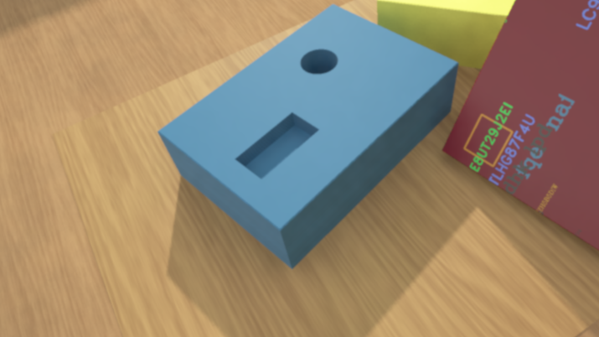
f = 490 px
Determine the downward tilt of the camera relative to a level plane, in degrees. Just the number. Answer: 52
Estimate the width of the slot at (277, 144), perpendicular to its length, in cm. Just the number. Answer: 2
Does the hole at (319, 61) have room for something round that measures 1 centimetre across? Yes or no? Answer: yes
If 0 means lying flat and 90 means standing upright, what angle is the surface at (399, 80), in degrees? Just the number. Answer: 0
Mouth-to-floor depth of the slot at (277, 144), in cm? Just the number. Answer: 1
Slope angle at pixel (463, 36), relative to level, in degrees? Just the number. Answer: 90
